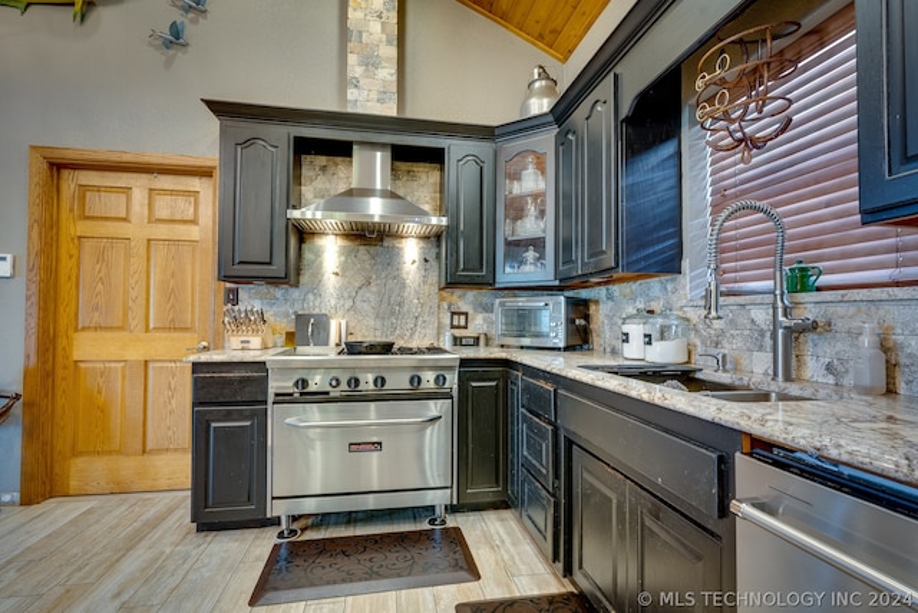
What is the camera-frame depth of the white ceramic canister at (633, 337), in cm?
211.7
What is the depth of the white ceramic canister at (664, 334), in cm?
197.0
